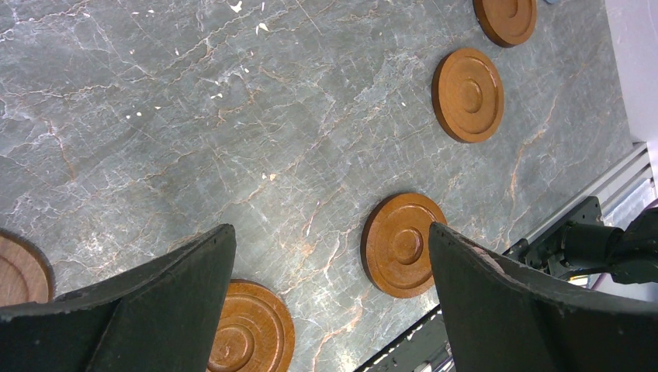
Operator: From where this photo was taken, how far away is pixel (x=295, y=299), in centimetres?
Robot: 30.2 cm
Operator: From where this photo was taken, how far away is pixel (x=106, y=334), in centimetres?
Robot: 6.4 cm
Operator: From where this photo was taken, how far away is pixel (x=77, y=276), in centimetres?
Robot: 22.8 cm
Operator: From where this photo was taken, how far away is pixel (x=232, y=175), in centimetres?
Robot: 27.6 cm
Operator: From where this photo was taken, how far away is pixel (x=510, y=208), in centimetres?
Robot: 43.7 cm
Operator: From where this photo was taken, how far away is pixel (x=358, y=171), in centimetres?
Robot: 33.1 cm
